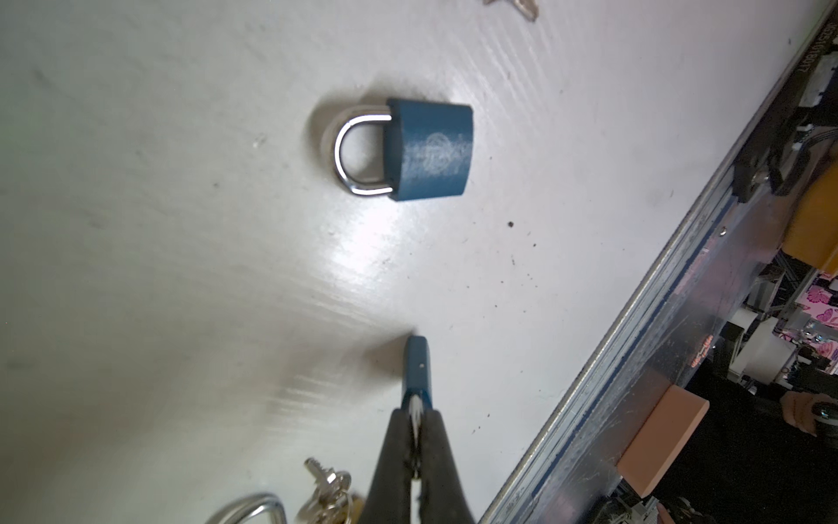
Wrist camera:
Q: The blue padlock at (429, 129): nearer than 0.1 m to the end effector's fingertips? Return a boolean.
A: True
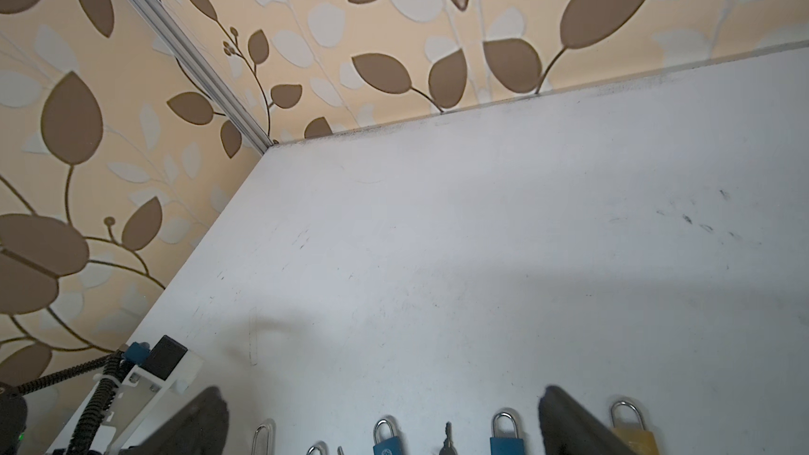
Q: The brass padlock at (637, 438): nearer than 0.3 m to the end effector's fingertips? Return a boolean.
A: True
